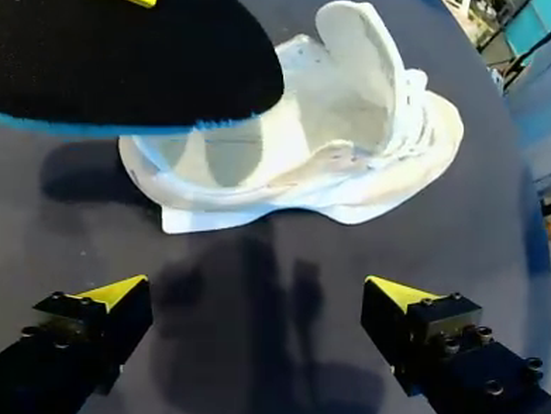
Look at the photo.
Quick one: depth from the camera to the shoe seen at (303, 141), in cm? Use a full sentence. Measured from the camera, the shoe seen at (303, 141) is 24.3 cm away.
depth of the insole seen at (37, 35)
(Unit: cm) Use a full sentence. Seen from the camera, the insole seen at (37, 35) lies at a depth of 4.4 cm.
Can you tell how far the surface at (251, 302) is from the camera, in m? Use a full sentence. From the viewpoint of this photo, the surface at (251, 302) is 0.235 m away.
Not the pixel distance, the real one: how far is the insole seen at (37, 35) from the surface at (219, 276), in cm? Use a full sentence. A straight line from the insole seen at (37, 35) to the surface at (219, 276) would be 21.5 cm long.
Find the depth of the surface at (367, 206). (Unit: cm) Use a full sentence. In camera coordinates, the surface at (367, 206) has a depth of 23.3 cm.
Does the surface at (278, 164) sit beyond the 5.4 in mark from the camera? Yes
